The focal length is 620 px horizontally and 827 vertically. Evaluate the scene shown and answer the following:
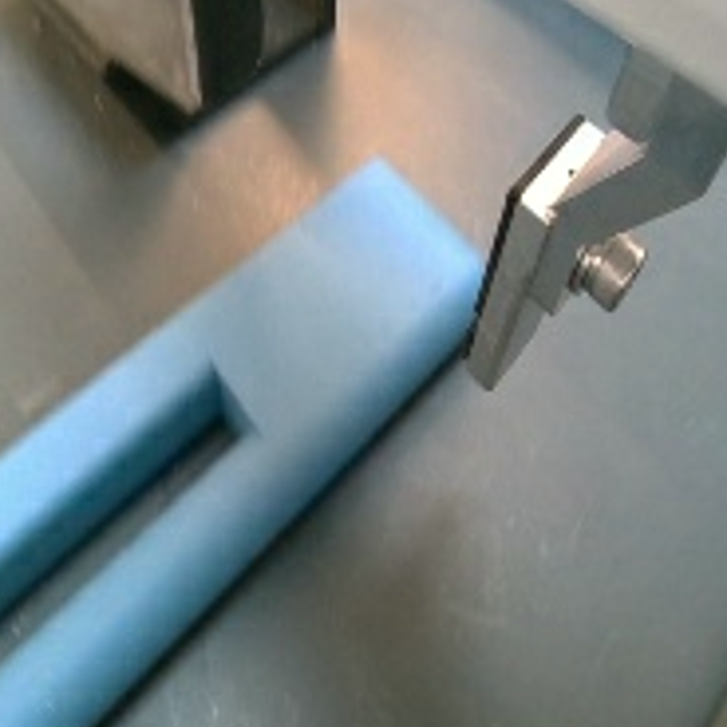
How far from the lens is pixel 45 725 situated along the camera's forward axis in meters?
0.122

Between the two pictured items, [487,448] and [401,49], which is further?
[401,49]

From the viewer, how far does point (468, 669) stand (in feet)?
0.499

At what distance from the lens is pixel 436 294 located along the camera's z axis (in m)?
0.175

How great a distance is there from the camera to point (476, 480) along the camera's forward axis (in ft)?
0.570

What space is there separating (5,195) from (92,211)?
1.28 inches

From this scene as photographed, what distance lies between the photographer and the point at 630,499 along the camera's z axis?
0.576 feet

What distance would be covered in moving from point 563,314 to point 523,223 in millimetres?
96

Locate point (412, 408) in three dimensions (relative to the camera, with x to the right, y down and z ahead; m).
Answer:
(0.014, 0.010, 0.182)

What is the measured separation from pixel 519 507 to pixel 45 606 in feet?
0.404

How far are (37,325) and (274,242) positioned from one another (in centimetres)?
7.7

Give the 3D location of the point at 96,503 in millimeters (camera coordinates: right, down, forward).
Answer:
(-66, 26, 149)

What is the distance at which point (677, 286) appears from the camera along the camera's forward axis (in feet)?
0.692

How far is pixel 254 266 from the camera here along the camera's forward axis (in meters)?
0.174

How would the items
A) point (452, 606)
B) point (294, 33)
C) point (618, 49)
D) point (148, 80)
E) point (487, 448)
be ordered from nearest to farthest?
point (452, 606) < point (487, 448) < point (148, 80) < point (294, 33) < point (618, 49)

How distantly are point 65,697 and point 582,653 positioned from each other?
4.64 inches

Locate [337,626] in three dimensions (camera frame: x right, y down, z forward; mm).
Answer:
(-6, 48, 153)

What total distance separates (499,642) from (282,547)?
0.056 metres

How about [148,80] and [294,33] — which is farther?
[294,33]

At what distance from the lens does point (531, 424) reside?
0.183 meters

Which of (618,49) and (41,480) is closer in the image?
(41,480)

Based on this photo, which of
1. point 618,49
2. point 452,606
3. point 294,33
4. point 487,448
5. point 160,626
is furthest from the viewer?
point 618,49

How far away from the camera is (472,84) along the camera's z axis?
250 mm
